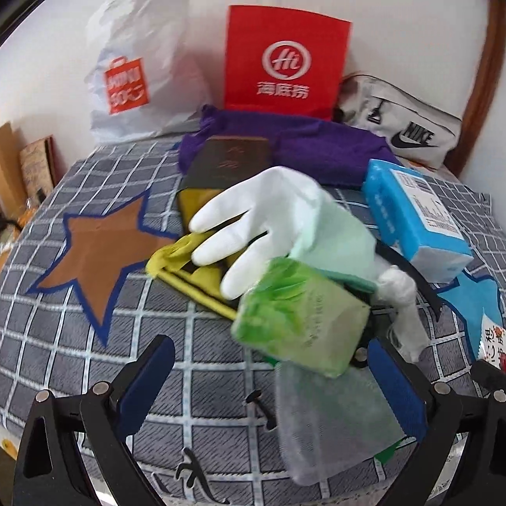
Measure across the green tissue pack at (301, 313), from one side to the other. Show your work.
Real size ≈ 5.7 cm
Edges: (283, 360), (319, 272)
Apparent size = √((319 − 283)² + (360 − 272)²) = 95 px
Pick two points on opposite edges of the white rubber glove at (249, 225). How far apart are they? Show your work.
Real size ≈ 10.0 cm
Edges: (207, 264), (305, 175)
Apparent size = √((305 − 207)² + (264 − 175)²) = 132 px
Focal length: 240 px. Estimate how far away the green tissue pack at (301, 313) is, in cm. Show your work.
Distance = focal length × real size ÷ apparent size = 240 × 5.7 ÷ 95 = 14.4 cm
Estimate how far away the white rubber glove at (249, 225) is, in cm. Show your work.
Distance = focal length × real size ÷ apparent size = 240 × 10.0 ÷ 132 = 18.2 cm
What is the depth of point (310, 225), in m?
0.157
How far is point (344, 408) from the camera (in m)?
0.143
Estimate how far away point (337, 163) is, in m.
0.285
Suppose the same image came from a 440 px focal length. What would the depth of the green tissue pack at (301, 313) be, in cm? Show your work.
Distance = focal length × real size ÷ apparent size = 440 × 5.7 ÷ 95 = 26.4 cm
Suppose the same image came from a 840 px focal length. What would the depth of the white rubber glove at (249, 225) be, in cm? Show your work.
Distance = focal length × real size ÷ apparent size = 840 × 10.0 ÷ 132 = 63.6 cm
